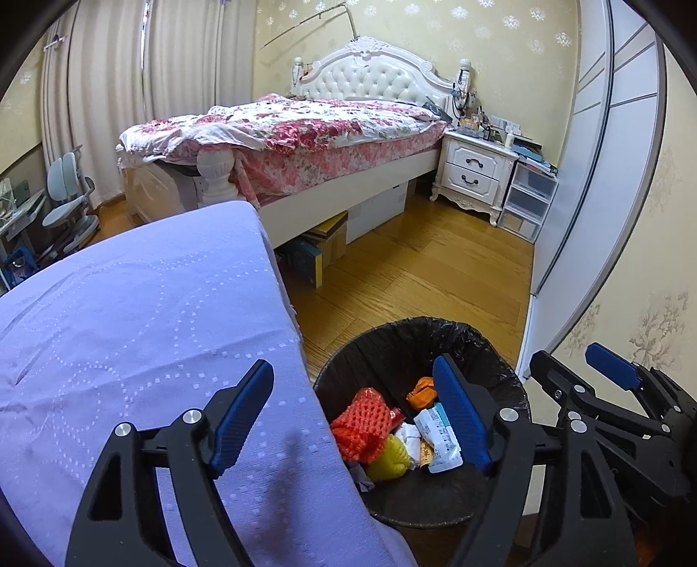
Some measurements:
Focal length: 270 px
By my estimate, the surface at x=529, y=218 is 1501 mm from the camera.
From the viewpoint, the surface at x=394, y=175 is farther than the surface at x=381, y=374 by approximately 943 mm.
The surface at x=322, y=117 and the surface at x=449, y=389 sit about 1015 mm from each other.
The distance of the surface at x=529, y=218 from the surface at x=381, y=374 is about 1778 mm.
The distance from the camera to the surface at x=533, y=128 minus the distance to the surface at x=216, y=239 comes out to 1126 mm.
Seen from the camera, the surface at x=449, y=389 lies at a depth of 96 mm.
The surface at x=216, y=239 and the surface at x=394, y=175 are 1236 mm apart.
